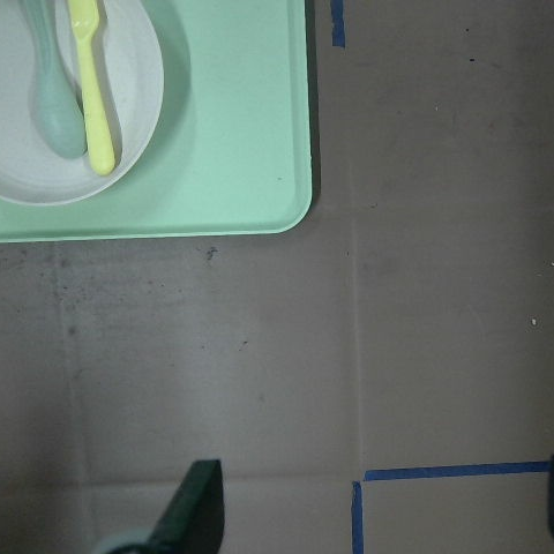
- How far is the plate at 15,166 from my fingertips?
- about 424 mm
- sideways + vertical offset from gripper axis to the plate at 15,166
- 283 mm to the left / 123 mm up
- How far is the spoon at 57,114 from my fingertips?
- about 414 mm
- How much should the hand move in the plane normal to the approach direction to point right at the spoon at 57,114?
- 246 mm to the left / 164 mm up
